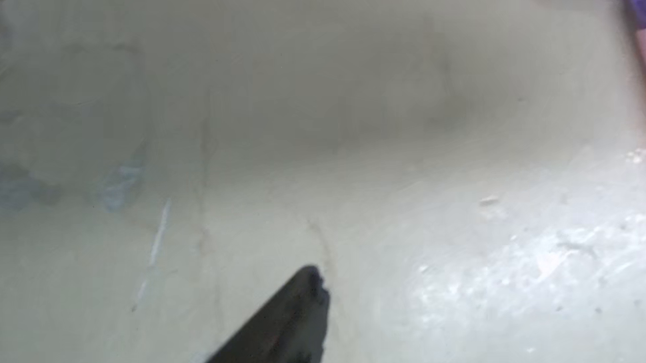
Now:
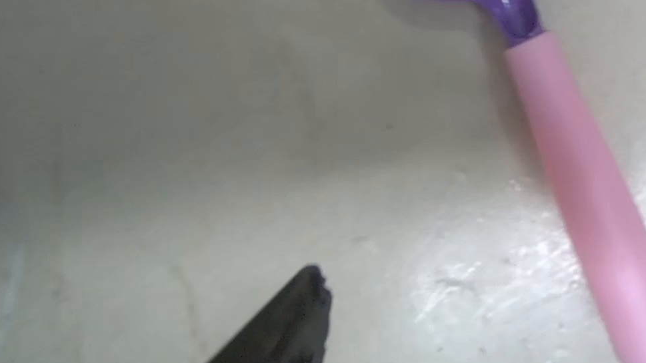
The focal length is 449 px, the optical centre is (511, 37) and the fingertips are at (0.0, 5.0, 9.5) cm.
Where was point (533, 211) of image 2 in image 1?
out of view
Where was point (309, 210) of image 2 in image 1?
[442, 174]
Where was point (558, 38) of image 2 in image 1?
out of view
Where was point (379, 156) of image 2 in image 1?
[510, 126]
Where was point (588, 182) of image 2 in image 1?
out of view
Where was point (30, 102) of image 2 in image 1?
[182, 65]
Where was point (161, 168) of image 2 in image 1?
[304, 131]
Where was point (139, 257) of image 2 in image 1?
[279, 214]
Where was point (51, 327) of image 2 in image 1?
[193, 278]
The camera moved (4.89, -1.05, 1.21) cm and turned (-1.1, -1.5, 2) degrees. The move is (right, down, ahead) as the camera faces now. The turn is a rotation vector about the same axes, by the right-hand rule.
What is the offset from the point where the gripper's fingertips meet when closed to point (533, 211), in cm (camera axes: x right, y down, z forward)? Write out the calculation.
Match in image 1: out of view, so can't triangulate
Estimated depth ≈ 15.1 cm
Right of the camera ≈ 0.8 cm
Down from the camera ≈ 5.5 cm
Offset = (right, down, depth) - fingertips = (0.8, 5.5, 15.1) - (0.0, 5.0, 9.5) = (0.8, 0.5, 5.6) cm
If I closed now, would that point be between the fingertips? no
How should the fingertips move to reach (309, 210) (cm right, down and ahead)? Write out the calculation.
Match in image 1: (442, 174)
Lens distortion: small
Corrected for the turn = (442, 174) rotated by (1.1, 1.5, -2) degrees = (459, 166)
Disparity in x = 459 - 309 = 150 px
Pixels from centre = 459 - 511 = -52 px
Depth = (focal length · move right - pixels from centre · move ahead) / disparity = (449 · 4.89 - (-52) · 1.21) / 150 = (2195.61 - (-62.92)) / 150 = 2258.53 / 150 = 15.1 cm
Right of the camera ≈ -6.8 cm
Down from the camera ≈ 5.5 cm
Offset = (right, down, depth) - fingertips = (-6.8, 5.5, 15.1) - (0.0, 5.0, 9.5) = (-6.8, 0.5, 5.6) cm
If I closed now, would that point be between the fingertips? no
